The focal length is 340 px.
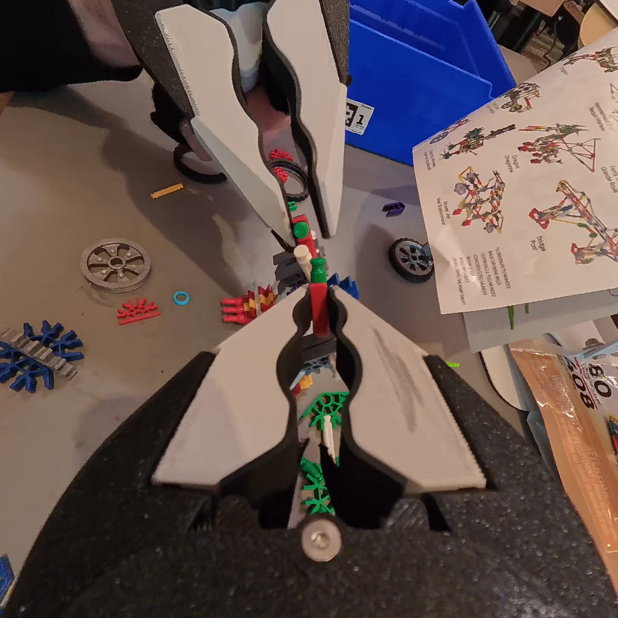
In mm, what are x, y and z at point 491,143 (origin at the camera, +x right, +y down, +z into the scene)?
(116, -103, 213)

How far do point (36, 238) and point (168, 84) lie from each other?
0.14m

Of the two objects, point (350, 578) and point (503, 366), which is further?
point (503, 366)

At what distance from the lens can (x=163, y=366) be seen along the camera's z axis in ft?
0.66

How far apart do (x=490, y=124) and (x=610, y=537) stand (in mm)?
281

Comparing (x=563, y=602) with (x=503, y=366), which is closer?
(x=563, y=602)

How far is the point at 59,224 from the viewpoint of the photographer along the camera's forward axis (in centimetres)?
22.7

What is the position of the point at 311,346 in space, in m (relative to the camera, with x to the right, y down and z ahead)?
(0.002, 0.018, 0.150)

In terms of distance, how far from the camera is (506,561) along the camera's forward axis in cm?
4.6

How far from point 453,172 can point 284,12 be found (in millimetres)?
128

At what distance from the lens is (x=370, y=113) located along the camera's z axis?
33.6cm

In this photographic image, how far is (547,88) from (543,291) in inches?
5.85

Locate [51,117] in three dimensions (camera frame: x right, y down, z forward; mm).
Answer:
(-190, -141, 269)

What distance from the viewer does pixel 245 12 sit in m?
0.16

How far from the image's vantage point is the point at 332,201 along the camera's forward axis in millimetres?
153

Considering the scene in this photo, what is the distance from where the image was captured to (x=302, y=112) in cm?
14.7

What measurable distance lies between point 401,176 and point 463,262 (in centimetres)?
22.3

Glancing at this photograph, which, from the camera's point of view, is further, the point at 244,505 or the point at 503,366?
the point at 503,366

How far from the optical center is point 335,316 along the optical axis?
0.12 meters

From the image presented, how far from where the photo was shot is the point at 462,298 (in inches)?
6.88

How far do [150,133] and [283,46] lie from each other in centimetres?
19.2
